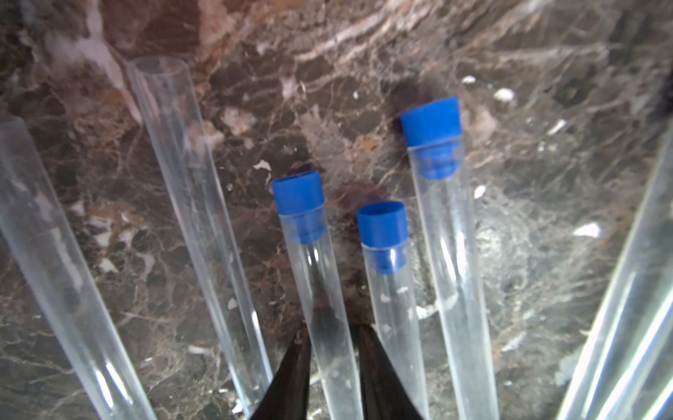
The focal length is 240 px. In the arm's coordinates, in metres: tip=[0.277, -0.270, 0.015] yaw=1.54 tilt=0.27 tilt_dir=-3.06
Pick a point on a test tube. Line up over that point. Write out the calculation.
Test tube: pixel (298, 191)
Where the gripper would land: (331, 336)
Offset right in the picture: about -0.010 m
Offset up in the picture: about 0.057 m
Picture right, in the arm's axes = (cos(yaw), sin(yaw)) = (cos(1.54), sin(1.54)) = (0.031, 1.000)
Picture up, in the arm's axes = (-sin(yaw), cos(yaw)) = (-1.000, 0.031)
Move = offset right * picture right + offset up * picture up = -0.010 * (0.031, 1.000) + 0.057 * (-1.000, 0.031) = (-0.057, -0.008) m
Goal = tip + move = (0.277, -0.270) + (-0.057, -0.008) = (0.220, -0.278) m
Length of the move = sqrt((-0.057)^2 + (-0.008)^2) = 0.058 m
Lined up before the move (within 0.02 m)? 0.058 >= 0.02, so no
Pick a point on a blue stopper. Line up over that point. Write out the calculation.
Blue stopper: pixel (431, 123)
Where the gripper would land: (331, 336)
Offset right in the picture: about 0.030 m
Offset up in the picture: about 0.076 m
Picture right, in the arm's axes = (cos(yaw), sin(yaw)) = (cos(1.54), sin(1.54)) = (0.031, 1.000)
Picture up, in the arm's axes = (-sin(yaw), cos(yaw)) = (-1.000, 0.031)
Move = offset right * picture right + offset up * picture up = 0.030 * (0.031, 1.000) + 0.076 * (-1.000, 0.031) = (-0.075, 0.032) m
Goal = tip + move = (0.277, -0.270) + (-0.075, 0.032) = (0.202, -0.238) m
Length of the move = sqrt((-0.075)^2 + 0.032^2) = 0.082 m
Lined up before the move (within 0.02 m)? 0.082 >= 0.02, so no
